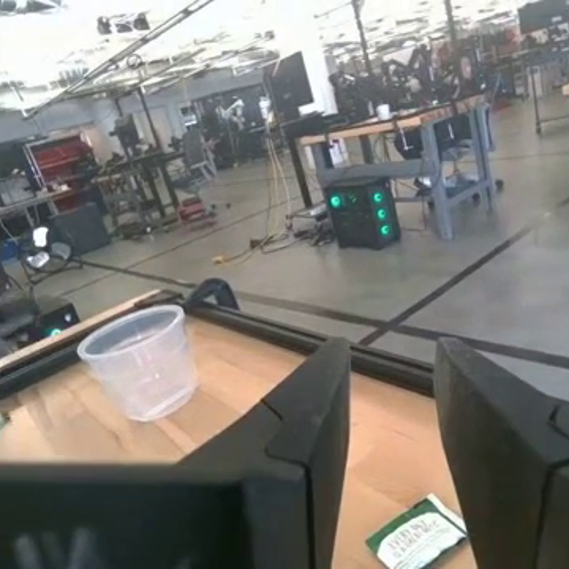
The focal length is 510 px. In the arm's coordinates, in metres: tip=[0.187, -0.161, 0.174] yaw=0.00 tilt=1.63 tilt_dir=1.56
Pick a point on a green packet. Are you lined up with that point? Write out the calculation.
Green packet: pixel (425, 531)
Where the gripper would land if it went straight down: below the picture
Gap right in the picture ≈ -0.008 m
Gap up in the picture ≈ 0.143 m
Picture right, in the arm's axes = (cos(yaw), sin(yaw)) = (cos(0.00), sin(0.00)) = (1.000, 0.000)
Picture up, in the arm's axes = (-sin(yaw), cos(yaw)) = (0.000, 1.000)
Move = gap right * picture right + gap up * picture up = -0.008 * (1.000, 0.000) + 0.143 * (0.000, 1.000) = (-0.008, 0.143) m
Target = tip + move = (0.187, -0.161) + (-0.008, 0.143) = (0.179, -0.018) m
Distance to move = sqrt((-0.008)^2 + 0.143^2) = 0.143 m
Lined up (within 0.02 m)? 0.143 >= 0.02, so no
